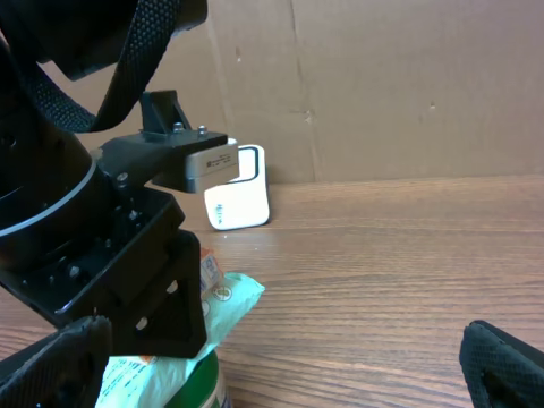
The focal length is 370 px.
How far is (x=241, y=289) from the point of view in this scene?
0.247 m

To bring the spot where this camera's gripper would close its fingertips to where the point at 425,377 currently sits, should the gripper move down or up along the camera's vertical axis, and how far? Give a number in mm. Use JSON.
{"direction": "down", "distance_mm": 99}

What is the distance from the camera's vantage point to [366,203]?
1.800ft

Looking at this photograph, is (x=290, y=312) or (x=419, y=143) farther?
(x=419, y=143)

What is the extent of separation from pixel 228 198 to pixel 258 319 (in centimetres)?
20.7

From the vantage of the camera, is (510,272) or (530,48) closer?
(510,272)

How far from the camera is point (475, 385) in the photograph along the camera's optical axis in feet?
0.284

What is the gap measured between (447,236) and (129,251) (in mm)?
390

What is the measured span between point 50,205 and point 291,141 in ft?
1.706

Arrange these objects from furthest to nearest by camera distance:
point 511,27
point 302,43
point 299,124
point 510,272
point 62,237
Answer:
point 299,124 → point 302,43 → point 511,27 → point 510,272 → point 62,237

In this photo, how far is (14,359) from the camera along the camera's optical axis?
70mm

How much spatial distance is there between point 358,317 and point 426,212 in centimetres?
22.0

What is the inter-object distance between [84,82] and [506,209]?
0.760m

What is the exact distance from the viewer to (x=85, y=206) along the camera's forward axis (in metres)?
0.154

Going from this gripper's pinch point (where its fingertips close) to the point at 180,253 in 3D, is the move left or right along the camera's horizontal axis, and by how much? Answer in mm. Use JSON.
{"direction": "left", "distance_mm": 47}

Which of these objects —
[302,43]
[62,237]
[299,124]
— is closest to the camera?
[62,237]

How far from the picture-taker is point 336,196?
0.588 m

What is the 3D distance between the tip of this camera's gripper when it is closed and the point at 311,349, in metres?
0.247

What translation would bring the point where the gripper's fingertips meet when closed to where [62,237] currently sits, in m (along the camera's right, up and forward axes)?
(-0.087, 0.021, 0.054)

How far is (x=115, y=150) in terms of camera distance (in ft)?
0.634

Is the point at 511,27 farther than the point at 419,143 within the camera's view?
No

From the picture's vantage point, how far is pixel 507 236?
41.1 centimetres

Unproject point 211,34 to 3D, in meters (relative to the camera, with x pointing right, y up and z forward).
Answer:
(-0.097, 0.273, 0.594)

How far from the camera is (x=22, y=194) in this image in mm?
135

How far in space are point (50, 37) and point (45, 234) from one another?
72 millimetres

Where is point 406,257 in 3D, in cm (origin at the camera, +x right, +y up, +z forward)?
(15.3, -6.1, 41.2)

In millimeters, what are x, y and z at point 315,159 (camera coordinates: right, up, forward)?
(77, 78, 638)
